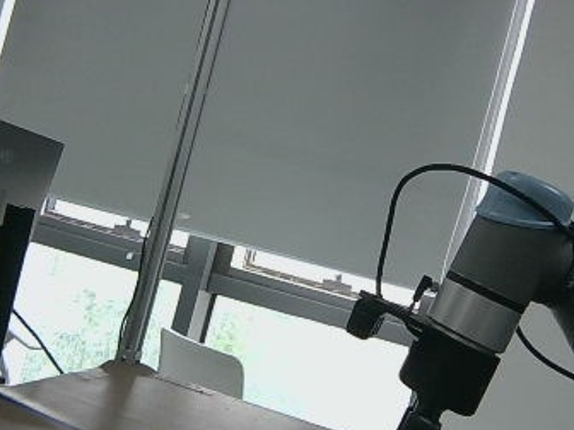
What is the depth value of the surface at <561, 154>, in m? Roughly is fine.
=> Roughly 2.32 m.
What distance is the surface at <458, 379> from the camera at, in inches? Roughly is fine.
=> Looks like 26 in.
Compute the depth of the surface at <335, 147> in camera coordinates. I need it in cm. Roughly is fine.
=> It's 256 cm away.
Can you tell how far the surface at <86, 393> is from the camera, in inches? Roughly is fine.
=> Roughly 44 in.
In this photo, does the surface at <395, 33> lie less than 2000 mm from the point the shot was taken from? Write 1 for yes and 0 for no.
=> 0
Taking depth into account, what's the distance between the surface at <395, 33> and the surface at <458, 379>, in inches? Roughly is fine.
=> That's roughly 80 in.
